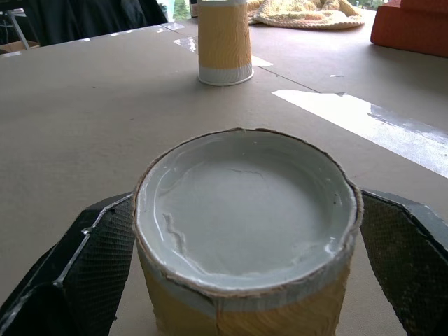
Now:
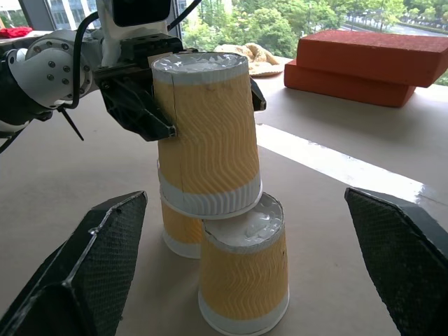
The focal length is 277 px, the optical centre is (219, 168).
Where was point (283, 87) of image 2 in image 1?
[369, 43]
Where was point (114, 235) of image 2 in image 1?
on the gripper
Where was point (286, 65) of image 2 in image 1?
[380, 9]
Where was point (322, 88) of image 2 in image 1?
[436, 45]
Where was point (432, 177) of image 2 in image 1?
out of view
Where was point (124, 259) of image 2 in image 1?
on the gripper
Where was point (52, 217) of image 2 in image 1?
out of view
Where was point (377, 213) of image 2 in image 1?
on the gripper
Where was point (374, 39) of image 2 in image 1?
out of view
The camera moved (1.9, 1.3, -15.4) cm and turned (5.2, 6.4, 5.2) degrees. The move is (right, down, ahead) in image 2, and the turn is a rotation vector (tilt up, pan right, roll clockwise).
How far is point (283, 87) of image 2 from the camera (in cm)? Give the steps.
In image 1: (369, 43)
Lens distortion: small
With the camera's turn undone = (369, 43) rotated by (-5.2, -6.4, -5.2) degrees = (317, 67)
Disparity in x = 317 - 283 = 34 px
Pixels from centre = 317 - 219 = 98 px
Depth = (focal length * move right - pixels from centre * move ahead) / disparity = (277 * 1.9 - 98 * (-15.4)) / 34 = (526.3 - (-1509.2)) / 34 = 2035.5 / 34 = 59.9 cm
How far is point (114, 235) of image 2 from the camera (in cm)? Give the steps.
In image 1: it moves with the camera, so can't triangulate
Depth ~ 7.5 cm
